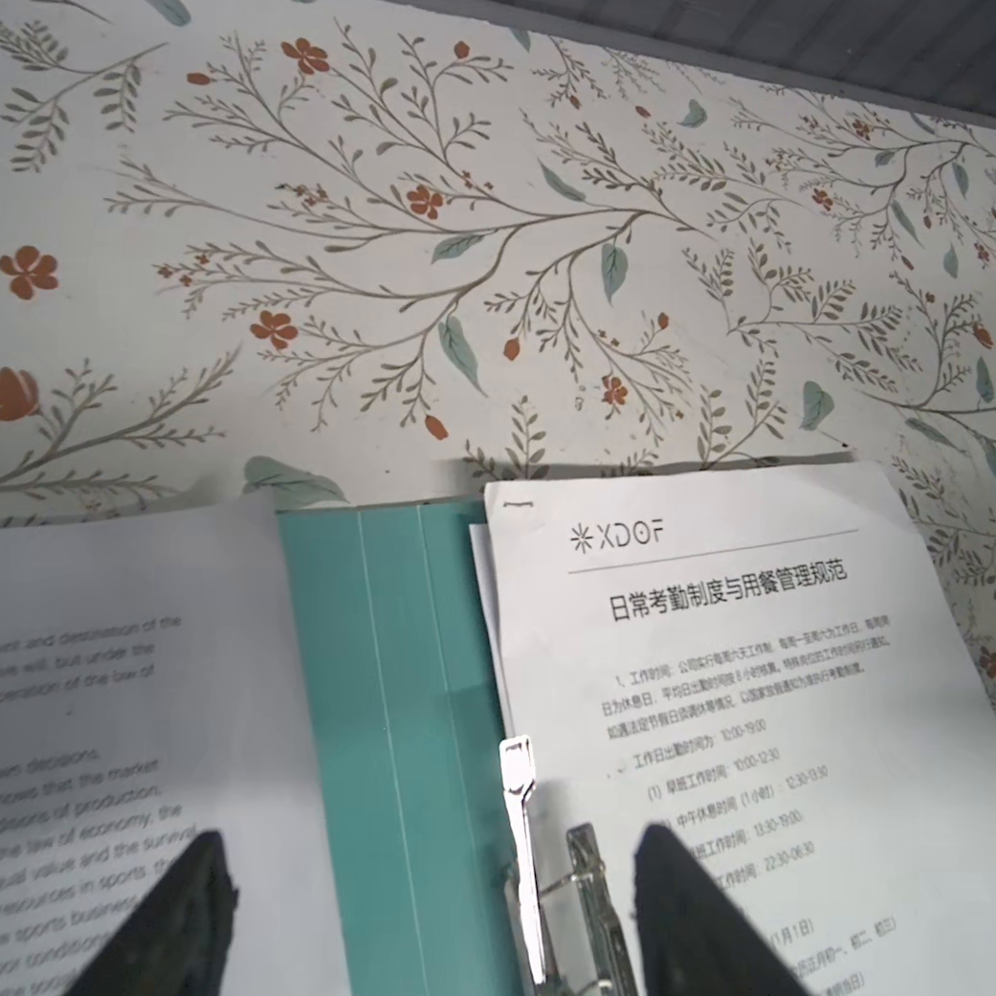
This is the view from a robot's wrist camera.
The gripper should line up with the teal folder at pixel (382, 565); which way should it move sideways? left
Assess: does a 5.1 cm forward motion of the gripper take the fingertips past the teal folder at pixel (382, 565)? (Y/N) N.
